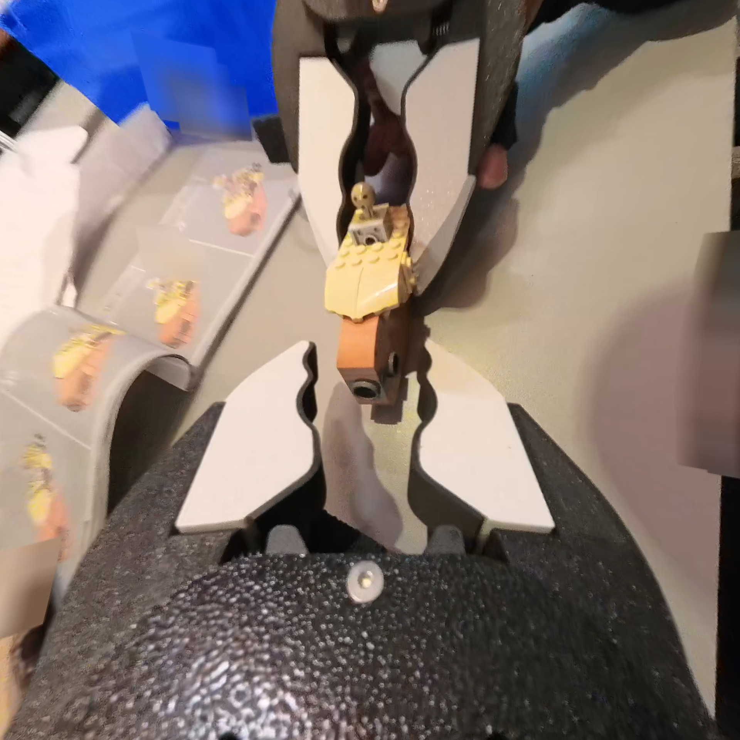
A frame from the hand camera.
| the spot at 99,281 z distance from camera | 10.4 inches |
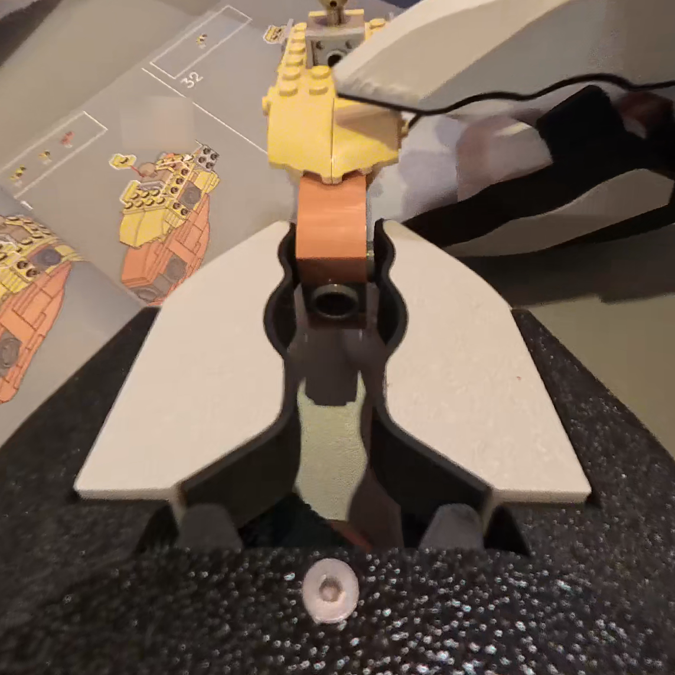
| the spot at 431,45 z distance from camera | 3.6 inches |
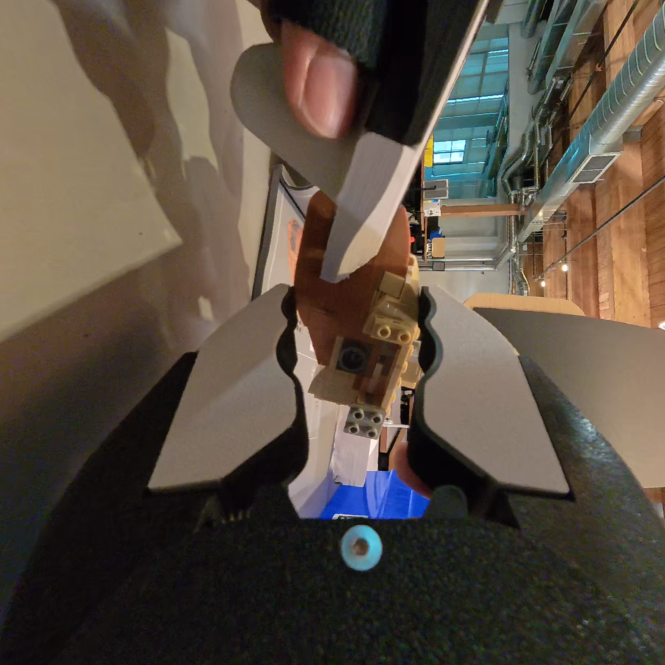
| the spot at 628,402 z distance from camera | 22.6 inches |
